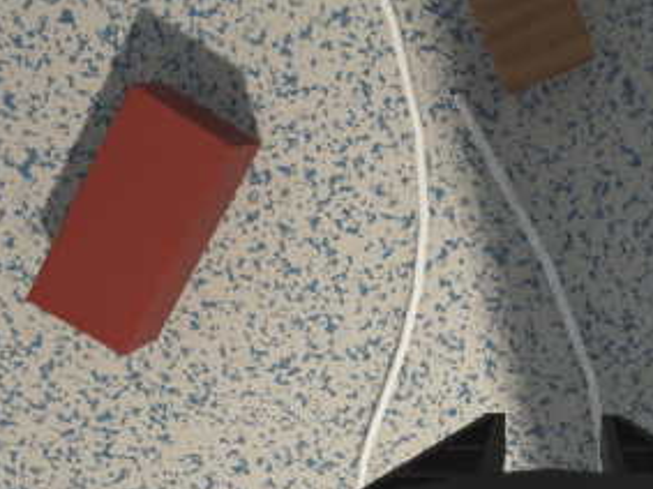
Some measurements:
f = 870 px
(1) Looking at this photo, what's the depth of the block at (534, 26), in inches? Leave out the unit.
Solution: 8.9
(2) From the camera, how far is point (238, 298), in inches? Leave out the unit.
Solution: 11.1
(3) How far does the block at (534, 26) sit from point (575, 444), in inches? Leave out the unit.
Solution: 5.0
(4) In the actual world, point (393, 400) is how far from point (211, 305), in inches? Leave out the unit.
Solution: 2.5
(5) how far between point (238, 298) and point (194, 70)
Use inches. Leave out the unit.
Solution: 2.6
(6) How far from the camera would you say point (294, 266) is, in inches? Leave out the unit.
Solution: 10.9
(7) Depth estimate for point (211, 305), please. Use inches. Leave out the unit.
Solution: 11.2
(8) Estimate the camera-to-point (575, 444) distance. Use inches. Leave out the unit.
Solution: 10.4
